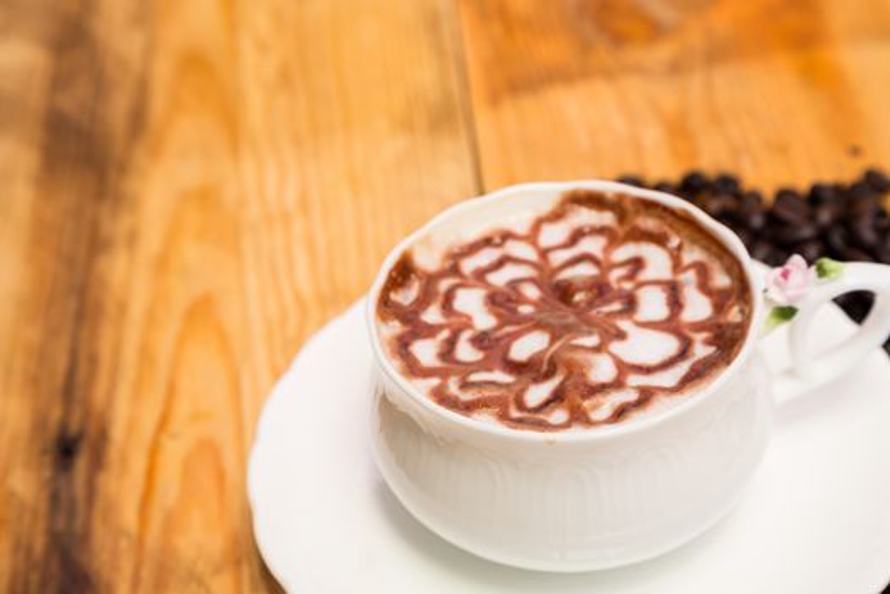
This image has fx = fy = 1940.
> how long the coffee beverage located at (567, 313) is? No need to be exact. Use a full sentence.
The overall length of the coffee beverage located at (567, 313) works out to 9 centimeters.
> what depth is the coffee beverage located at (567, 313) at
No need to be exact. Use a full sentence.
The distance from the camera to the coffee beverage located at (567, 313) is 45 centimeters.
